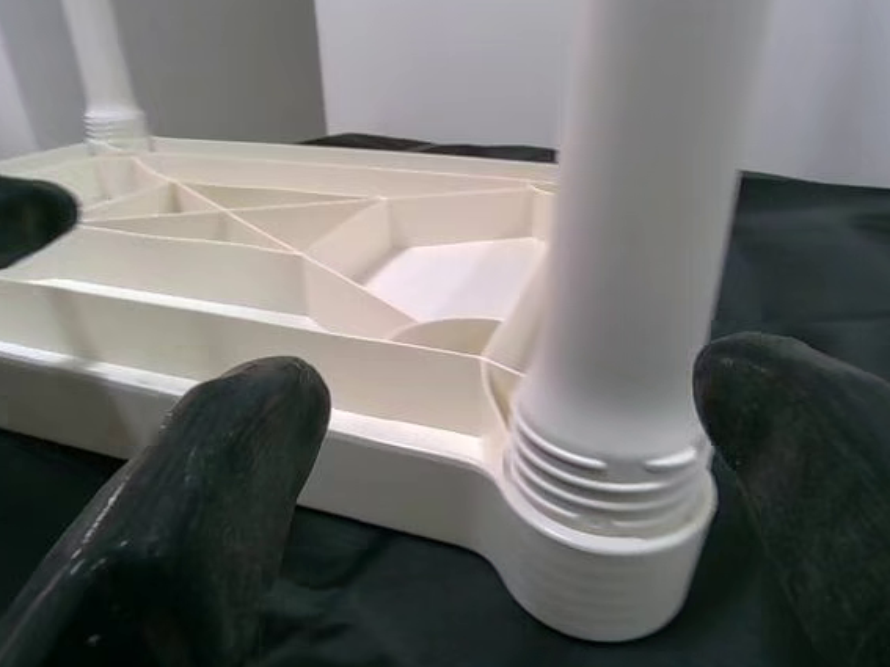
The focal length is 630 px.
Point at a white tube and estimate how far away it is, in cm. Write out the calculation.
Pixel: (608, 454)
Opposite edges: (550, 274), (717, 294)
Span in the image = √((717 - 550)² + (294 - 274)²) = 168 px
True span ≈ 3.7 cm
Distance from the camera = focal length · true span / span in the image = 630 · 3.7 / 168 = 13.9 cm
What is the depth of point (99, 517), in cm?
6.0
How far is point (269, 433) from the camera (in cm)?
7.7
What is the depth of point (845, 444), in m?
0.067
